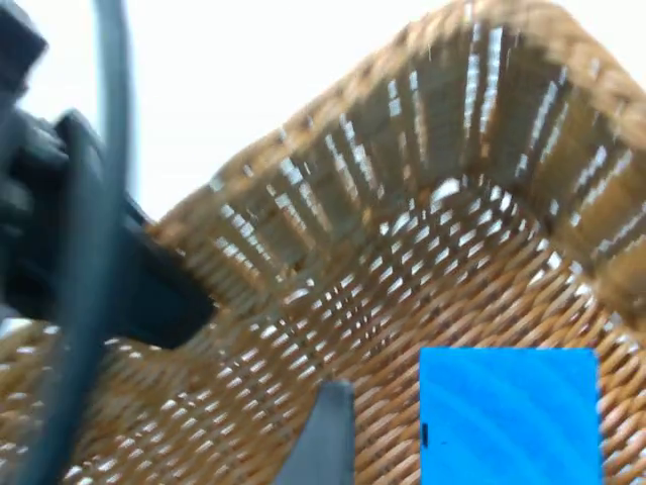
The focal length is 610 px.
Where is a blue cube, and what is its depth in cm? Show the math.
Position in the image: (511, 418)
Endpoints: (420, 416), (600, 416)
Span in the image = 600 - 420 = 180 px
Actual span ≈ 4.1 cm
Distance from the camera = focal length × actual span / span in the image = 610 × 4.1 / 180 = 13.9 cm
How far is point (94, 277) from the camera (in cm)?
17.1
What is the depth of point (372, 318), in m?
0.272
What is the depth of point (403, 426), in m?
0.254
